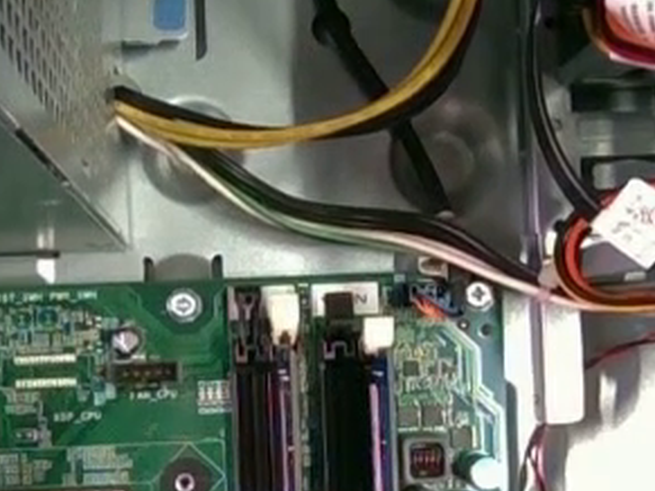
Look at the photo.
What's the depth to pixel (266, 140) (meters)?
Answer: 0.193 m
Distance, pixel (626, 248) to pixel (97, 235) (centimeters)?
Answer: 10.7 cm
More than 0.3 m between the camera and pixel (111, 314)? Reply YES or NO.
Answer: NO
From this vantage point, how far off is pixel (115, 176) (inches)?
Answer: 7.9 in
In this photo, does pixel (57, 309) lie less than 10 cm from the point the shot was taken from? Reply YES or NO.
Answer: NO
